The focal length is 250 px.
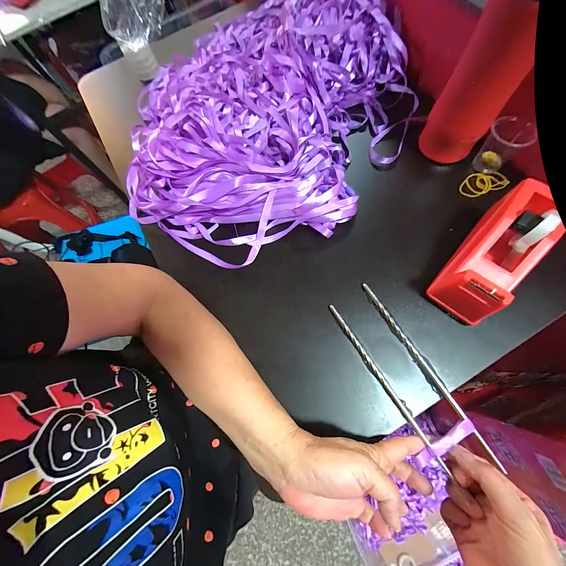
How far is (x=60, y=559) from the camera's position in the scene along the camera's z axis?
151mm

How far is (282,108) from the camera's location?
0.369m

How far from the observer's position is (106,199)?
1.571 meters

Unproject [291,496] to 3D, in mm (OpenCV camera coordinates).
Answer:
(8, 182, 212)

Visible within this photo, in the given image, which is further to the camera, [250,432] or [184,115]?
[184,115]

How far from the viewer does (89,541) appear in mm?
164

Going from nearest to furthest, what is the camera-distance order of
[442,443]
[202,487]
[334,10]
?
[442,443], [202,487], [334,10]

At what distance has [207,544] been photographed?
251mm

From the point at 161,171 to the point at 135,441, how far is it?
0.321m

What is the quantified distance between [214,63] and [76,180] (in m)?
1.516

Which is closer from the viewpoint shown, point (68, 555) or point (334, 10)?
point (68, 555)

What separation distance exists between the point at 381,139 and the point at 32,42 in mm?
1321

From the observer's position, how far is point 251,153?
1.165ft

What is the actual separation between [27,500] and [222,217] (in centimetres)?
30.6

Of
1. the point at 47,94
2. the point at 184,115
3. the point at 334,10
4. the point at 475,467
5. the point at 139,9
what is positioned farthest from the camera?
the point at 47,94

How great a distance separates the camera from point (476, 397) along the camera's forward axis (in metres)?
0.546

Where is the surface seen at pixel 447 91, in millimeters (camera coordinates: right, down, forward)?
(199, -231, 300)

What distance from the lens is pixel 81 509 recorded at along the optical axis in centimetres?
17.2

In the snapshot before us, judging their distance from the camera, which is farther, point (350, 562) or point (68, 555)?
point (350, 562)

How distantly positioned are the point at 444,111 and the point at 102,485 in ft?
1.673

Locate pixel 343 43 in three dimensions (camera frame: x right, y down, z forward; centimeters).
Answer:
(9.5, -37.9, 39.4)

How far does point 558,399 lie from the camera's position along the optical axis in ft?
1.287

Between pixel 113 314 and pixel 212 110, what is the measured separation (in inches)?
12.59
